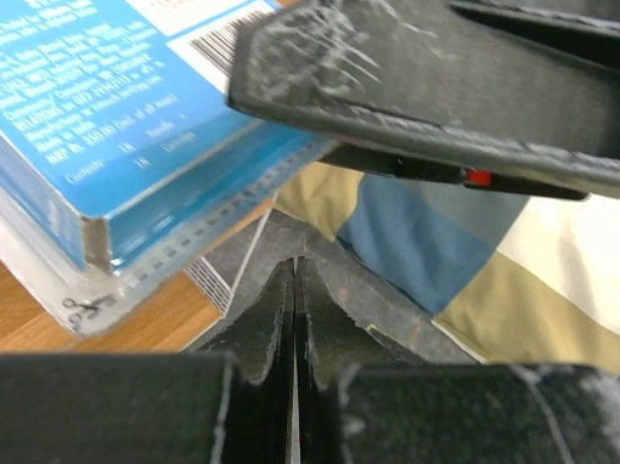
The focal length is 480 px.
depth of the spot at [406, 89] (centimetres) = 7
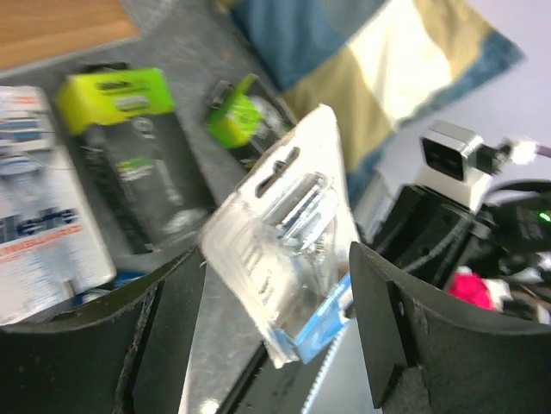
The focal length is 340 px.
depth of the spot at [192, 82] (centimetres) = 47
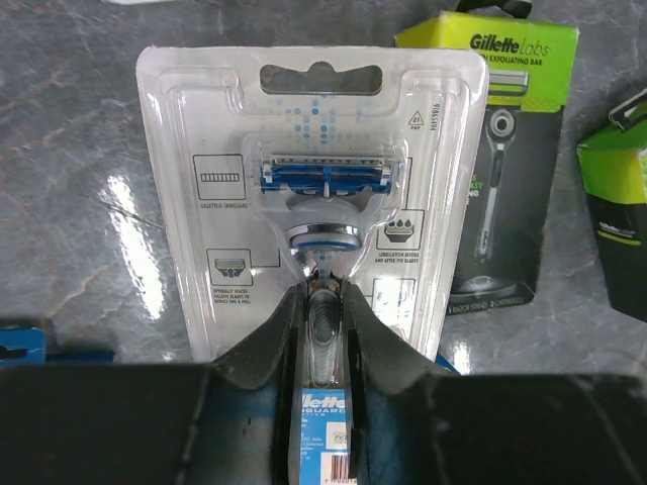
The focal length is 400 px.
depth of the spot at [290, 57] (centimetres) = 11
